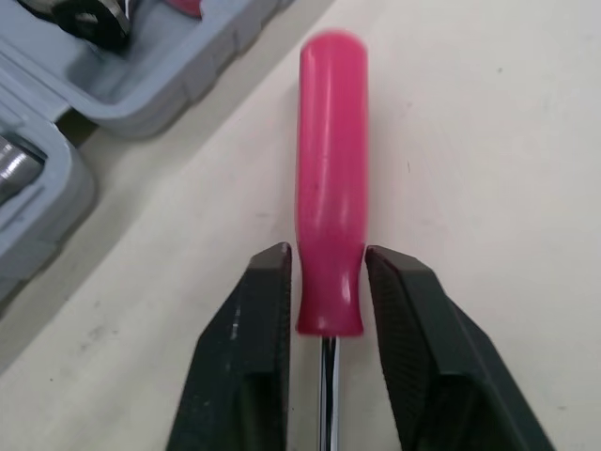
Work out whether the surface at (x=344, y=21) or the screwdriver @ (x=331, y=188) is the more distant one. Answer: the surface at (x=344, y=21)
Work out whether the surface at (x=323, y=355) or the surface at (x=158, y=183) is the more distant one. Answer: the surface at (x=158, y=183)
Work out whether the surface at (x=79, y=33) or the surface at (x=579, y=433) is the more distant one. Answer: the surface at (x=79, y=33)
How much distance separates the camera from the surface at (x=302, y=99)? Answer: approx. 11.1 centimetres
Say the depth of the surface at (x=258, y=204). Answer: approx. 11.6 centimetres
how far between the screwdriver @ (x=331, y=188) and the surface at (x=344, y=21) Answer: approx. 7.3 centimetres
